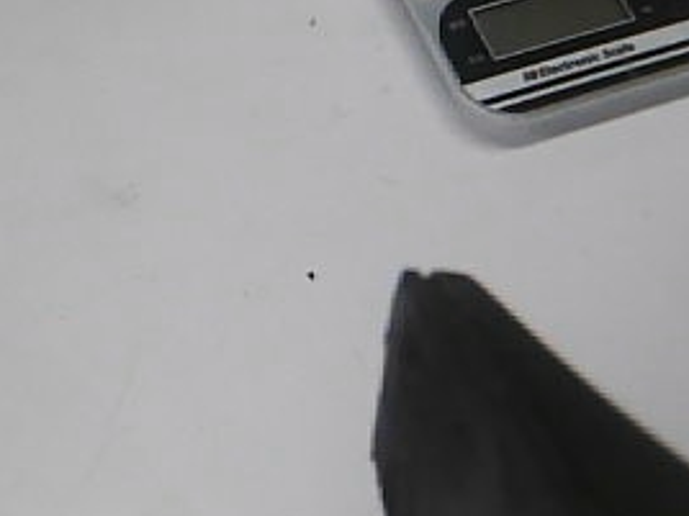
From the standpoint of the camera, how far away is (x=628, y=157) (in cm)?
43.9

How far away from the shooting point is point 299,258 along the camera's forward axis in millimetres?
406

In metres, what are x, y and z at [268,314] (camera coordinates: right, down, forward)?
(-0.024, 0.017, 0.397)

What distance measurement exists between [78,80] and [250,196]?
72 millimetres

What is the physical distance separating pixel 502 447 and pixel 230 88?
0.339 metres

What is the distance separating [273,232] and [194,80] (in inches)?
2.43

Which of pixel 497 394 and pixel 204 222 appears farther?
pixel 204 222

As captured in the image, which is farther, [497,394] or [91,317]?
[91,317]

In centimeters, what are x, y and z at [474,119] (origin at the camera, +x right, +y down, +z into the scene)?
(4.4, -4.7, 43.5)

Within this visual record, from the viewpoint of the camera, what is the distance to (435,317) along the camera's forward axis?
0.373 ft

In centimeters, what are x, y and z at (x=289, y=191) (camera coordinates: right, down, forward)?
(-1.8, -2.2, 41.5)

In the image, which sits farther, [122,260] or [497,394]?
[122,260]

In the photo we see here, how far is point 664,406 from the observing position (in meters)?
0.406

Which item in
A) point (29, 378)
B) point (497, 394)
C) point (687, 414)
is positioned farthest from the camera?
point (687, 414)

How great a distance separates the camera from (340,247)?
41.0 centimetres

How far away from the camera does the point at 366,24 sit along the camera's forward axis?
44.5 cm

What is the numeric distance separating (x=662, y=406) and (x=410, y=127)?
116mm

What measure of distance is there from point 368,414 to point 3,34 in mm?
177

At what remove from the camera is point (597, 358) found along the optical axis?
409 millimetres

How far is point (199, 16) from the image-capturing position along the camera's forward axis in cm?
43.7

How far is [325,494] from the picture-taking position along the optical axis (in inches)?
14.93

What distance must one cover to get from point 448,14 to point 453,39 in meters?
0.010

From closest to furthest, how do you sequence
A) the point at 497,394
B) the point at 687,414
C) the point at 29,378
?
the point at 497,394, the point at 29,378, the point at 687,414
